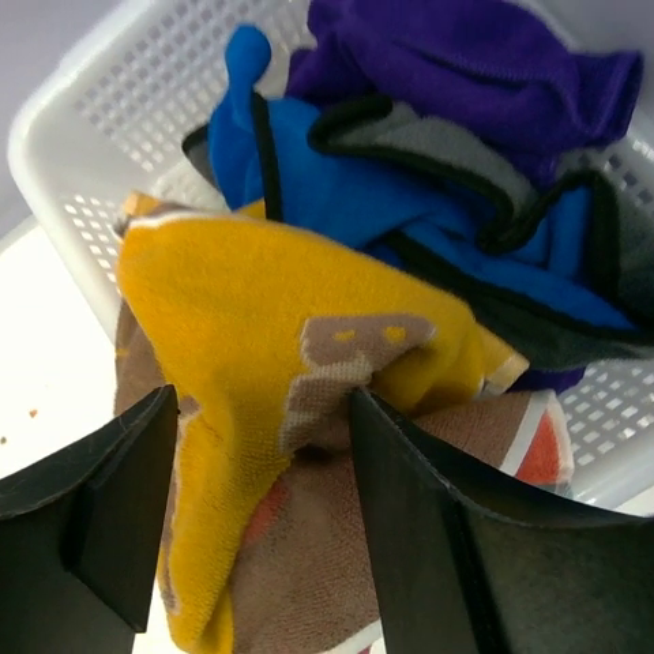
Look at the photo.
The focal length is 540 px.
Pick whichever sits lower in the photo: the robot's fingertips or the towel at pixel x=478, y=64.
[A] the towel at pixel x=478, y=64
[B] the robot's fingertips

B

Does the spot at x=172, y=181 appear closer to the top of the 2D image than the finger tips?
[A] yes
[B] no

A

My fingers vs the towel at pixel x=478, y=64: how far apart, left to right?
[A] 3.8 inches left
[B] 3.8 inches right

B

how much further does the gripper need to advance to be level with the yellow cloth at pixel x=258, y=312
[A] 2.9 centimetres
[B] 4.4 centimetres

B

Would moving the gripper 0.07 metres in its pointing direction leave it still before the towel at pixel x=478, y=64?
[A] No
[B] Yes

B

